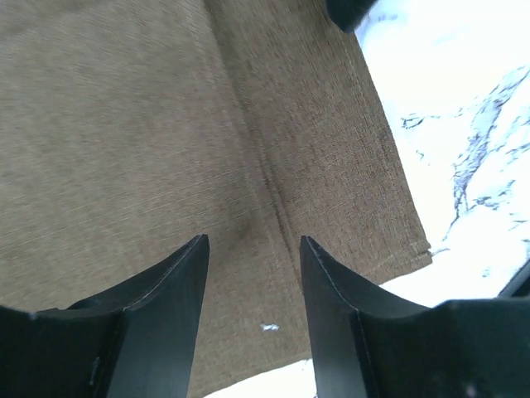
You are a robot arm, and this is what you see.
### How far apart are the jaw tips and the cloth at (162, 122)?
8.3 centimetres

